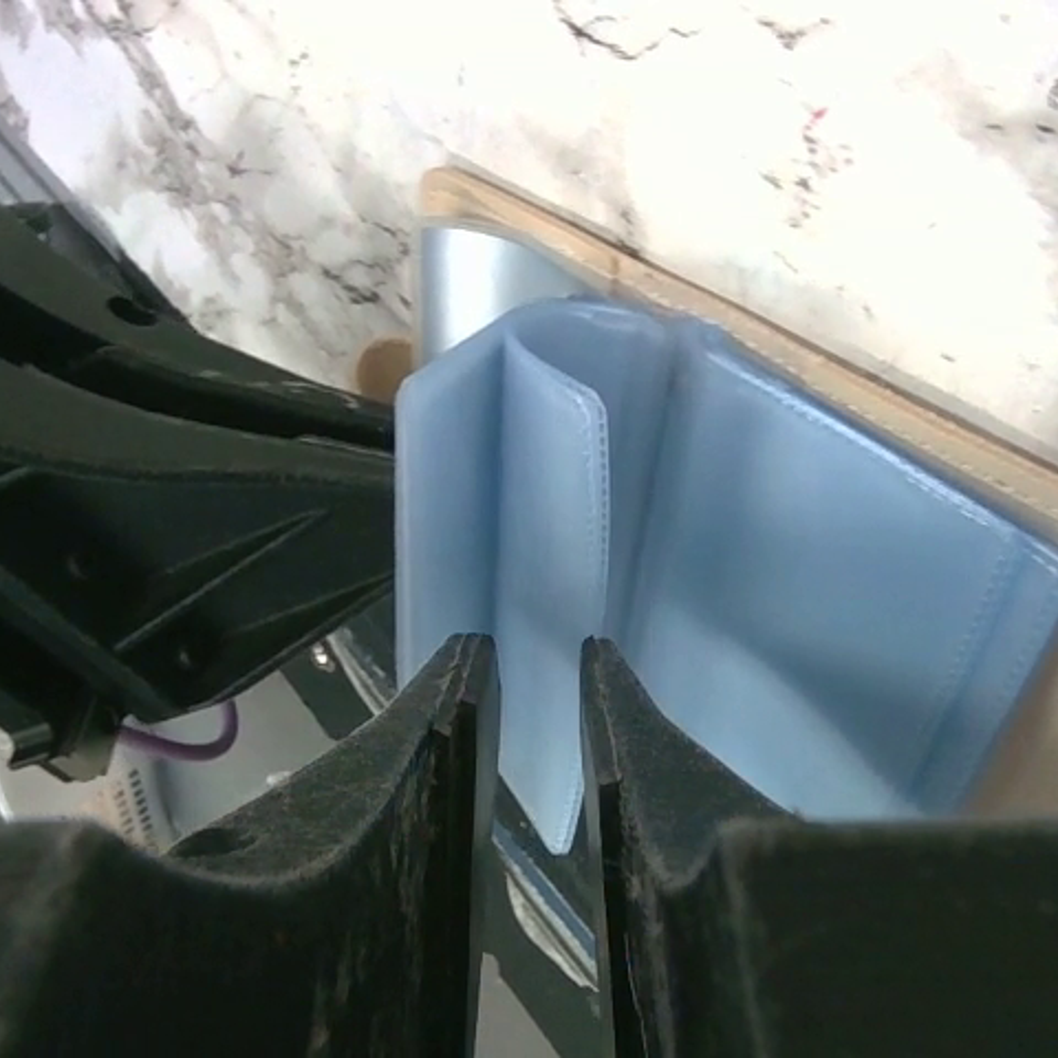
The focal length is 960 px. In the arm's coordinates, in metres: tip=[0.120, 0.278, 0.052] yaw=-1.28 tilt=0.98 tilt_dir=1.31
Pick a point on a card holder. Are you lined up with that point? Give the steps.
Card holder: at (644, 501)
Where the gripper would land if lowered vertically: (682, 596)
Gap right in the image: about -0.008 m
Gap up in the image: about 0.016 m
Image right, in the arm's axes = (cos(yaw), sin(yaw)) = (cos(-1.28), sin(-1.28)) = (0.287, -0.958)
Image up, in the arm's axes = (-sin(yaw), cos(yaw)) = (0.958, 0.287)
Move = gap right * image right + gap up * image up = -0.008 * (0.287, -0.958) + 0.016 * (0.958, 0.287) = (0.013, 0.012) m
Goal = tip + move = (0.120, 0.278) + (0.013, 0.012) = (0.133, 0.290) m
Length of the move = sqrt(0.013^2 + 0.012^2) = 0.018 m
Lined up (within 0.02 m)? 0.018 < 0.02, so yes
